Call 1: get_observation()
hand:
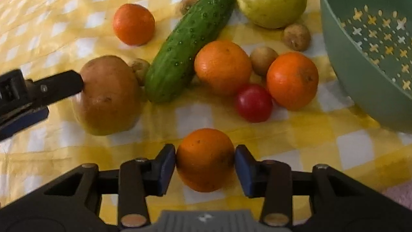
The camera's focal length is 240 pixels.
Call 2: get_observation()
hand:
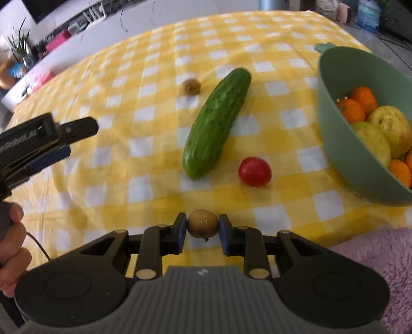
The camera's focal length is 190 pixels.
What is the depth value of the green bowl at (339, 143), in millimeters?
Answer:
Roughly 123 mm
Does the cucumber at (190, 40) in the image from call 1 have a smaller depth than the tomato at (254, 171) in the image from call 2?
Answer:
No
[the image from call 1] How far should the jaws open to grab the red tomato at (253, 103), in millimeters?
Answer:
Roughly 30 mm
